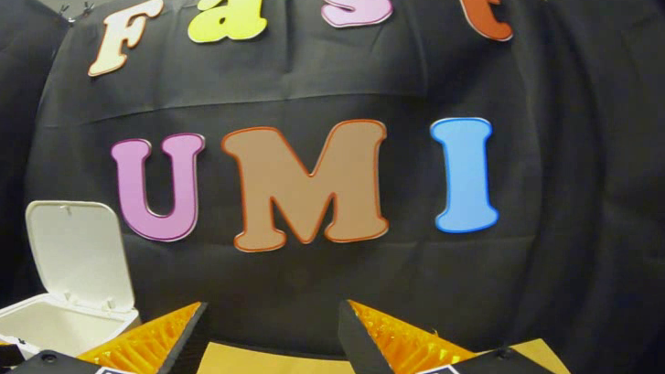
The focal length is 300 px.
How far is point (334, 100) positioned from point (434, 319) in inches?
24.22

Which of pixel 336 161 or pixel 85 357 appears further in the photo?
pixel 336 161

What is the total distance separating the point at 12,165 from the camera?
0.636 metres

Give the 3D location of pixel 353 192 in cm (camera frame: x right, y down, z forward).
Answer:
(4.6, 1.2, 64.6)

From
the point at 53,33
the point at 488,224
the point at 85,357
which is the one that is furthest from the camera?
the point at 53,33

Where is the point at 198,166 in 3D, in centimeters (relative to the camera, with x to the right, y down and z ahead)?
(-32.3, -5.9, 67.9)

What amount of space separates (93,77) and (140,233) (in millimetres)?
641

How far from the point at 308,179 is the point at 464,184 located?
13.74 inches

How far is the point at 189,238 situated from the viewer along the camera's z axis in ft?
2.207

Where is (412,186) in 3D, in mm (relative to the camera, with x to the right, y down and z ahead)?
(175, -4, 641)

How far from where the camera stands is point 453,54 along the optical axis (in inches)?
25.77

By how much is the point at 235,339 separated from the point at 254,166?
505 millimetres

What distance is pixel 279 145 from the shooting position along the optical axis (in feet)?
2.180

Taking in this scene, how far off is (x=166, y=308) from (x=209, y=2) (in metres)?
1.037

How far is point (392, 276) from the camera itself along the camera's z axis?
2.069 feet

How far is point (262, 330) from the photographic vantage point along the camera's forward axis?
64.9 cm

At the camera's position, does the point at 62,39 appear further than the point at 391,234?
Yes

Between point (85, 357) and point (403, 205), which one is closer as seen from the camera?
point (85, 357)

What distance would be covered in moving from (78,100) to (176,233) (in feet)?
2.188

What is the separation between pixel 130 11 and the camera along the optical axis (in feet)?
2.333

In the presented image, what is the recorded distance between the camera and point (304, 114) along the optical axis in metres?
0.666

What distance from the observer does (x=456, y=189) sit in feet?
2.071

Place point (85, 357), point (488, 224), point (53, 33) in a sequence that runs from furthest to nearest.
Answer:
point (53, 33)
point (488, 224)
point (85, 357)
